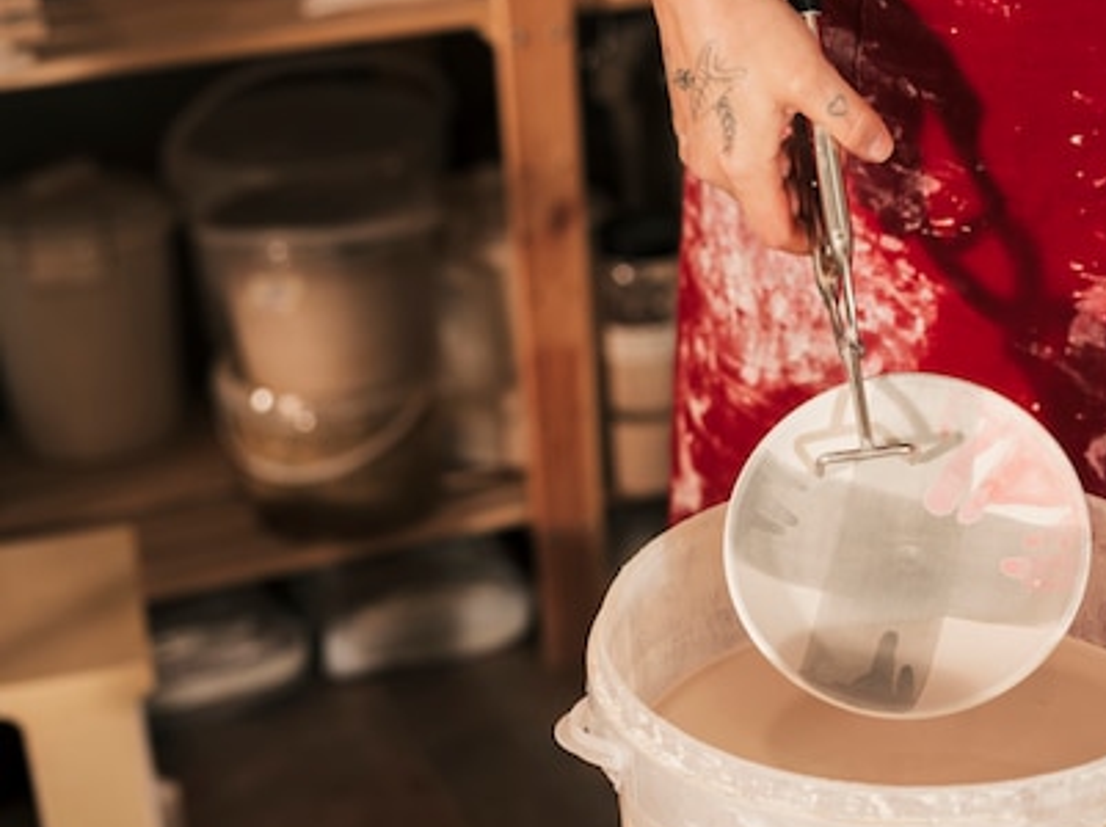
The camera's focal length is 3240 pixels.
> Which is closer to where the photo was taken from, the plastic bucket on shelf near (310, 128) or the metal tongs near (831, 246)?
The metal tongs.
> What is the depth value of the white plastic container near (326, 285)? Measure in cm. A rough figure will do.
259 centimeters.
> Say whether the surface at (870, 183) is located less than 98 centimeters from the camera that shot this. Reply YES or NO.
NO.
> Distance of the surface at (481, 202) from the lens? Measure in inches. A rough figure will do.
106 inches.
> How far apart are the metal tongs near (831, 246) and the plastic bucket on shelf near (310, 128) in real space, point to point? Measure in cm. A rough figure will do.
120 centimeters.
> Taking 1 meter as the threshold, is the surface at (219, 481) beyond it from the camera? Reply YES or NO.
YES.
